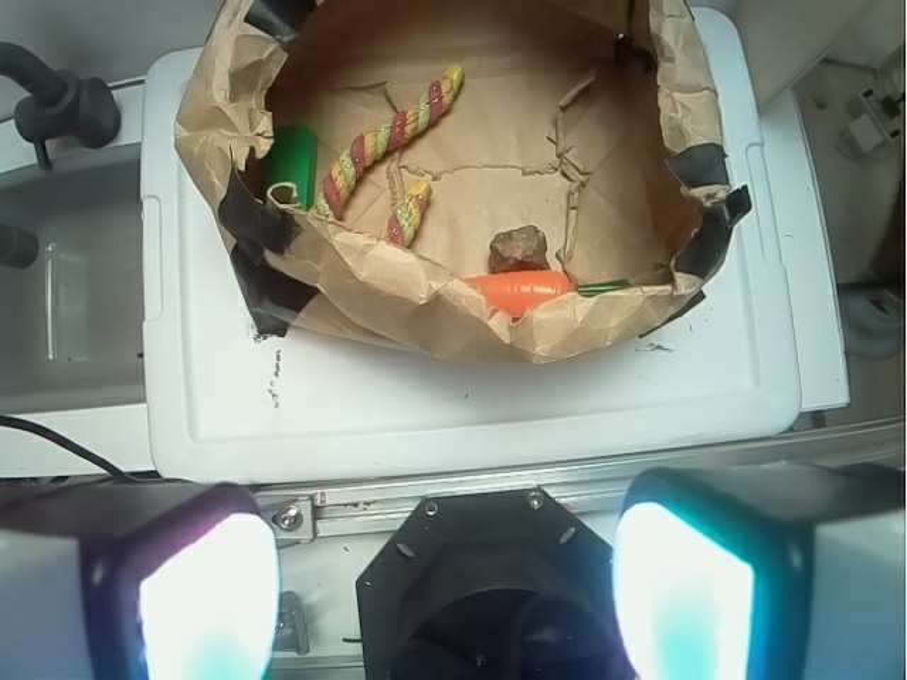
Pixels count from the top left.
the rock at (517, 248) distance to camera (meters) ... 0.271
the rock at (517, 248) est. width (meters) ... 0.033
